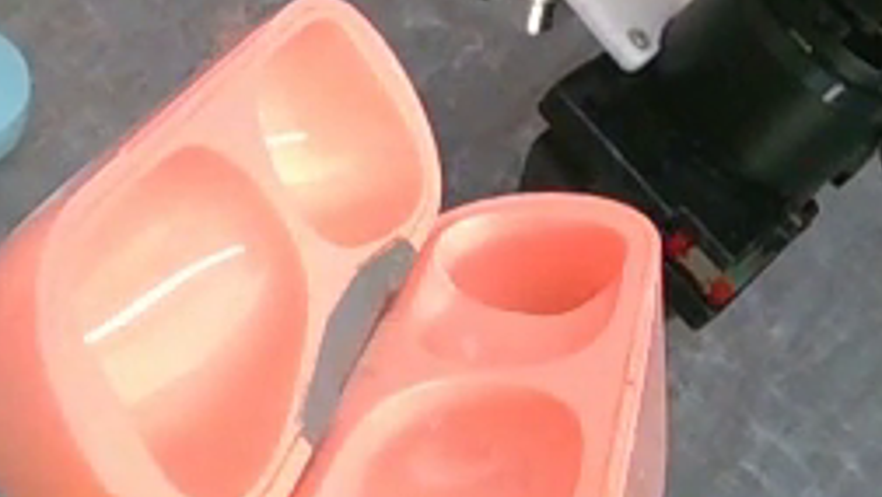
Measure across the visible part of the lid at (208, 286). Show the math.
True span ≈ 1.9 cm
Opposite edges: (103, 159), (304, 402)
Apparent span = √((304 - 103)² + (402 - 159)²) = 315 px
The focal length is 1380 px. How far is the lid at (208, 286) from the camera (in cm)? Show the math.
Distance from the camera = focal length × true span / apparent span = 1380 × 1.9 / 315 = 8.3 cm
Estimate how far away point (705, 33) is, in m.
0.332
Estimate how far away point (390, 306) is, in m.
0.104
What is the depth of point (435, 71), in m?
0.460
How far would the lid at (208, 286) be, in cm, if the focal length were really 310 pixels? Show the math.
Distance from the camera = focal length × true span / apparent span = 310 × 1.9 / 315 = 1.9 cm
